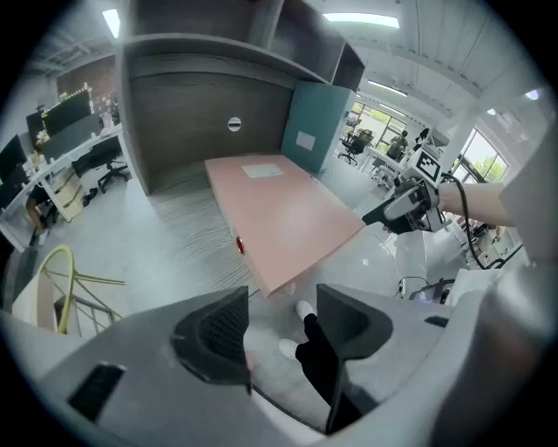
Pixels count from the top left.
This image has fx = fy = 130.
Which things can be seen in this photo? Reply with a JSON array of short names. ["pink file", "teal file", "shelf unit", "gripper jaws", "second gripper device", "person's arm", "office chairs", "desks", "monitors", "ceiling lights", "windows", "yellow-framed chair"]
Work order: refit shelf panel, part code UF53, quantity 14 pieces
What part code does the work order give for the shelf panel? UF53
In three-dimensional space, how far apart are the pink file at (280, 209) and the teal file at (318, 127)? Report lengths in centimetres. 41.8 centimetres.
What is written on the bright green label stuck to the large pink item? The label on the pink item is white, not bright green, and no writing on it can be made out.
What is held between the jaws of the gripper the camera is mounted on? Nothing is held between the jaws; they are open.
